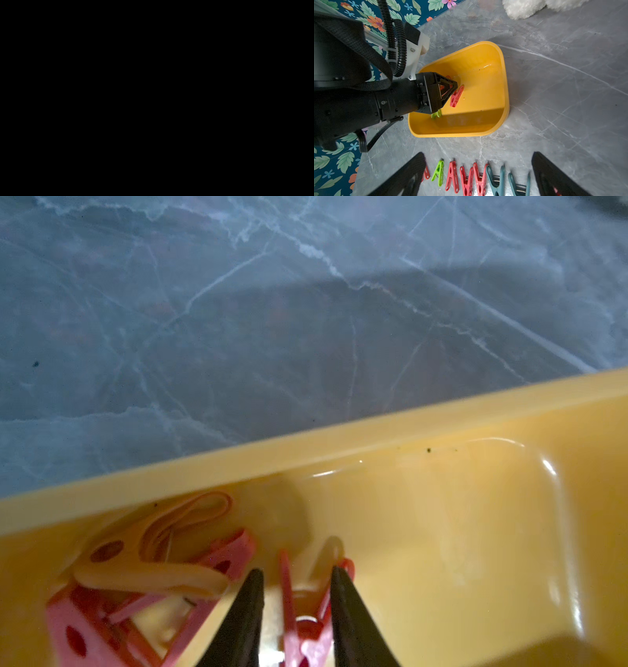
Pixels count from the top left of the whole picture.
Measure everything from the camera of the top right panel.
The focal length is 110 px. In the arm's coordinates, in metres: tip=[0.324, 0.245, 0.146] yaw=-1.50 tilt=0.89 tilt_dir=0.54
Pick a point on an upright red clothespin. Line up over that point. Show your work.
Upright red clothespin: at (456, 96)
Spot straight below the gripper: (511, 144)
Error right in the image ≈ -0.105 m
Error up in the image ≈ 0.095 m
Image right, in the arm's axes = (cos(yaw), sin(yaw)) = (cos(-1.50), sin(-1.50)) = (0.071, -0.997)
Image up, in the arm's axes = (-sin(yaw), cos(yaw)) = (0.997, 0.071)
Move = error right × image right + error up × image up = -0.105 × (0.071, -0.997) + 0.095 × (0.997, 0.071) = (0.087, 0.111) m
Goal = tip + move = (0.324, 0.245) + (0.087, 0.111) = (0.411, 0.356) m
Distance to move = √(0.087² + 0.111²) = 0.141 m
Already lined up (within 0.02 m)? 0.141 ≥ 0.02, so no
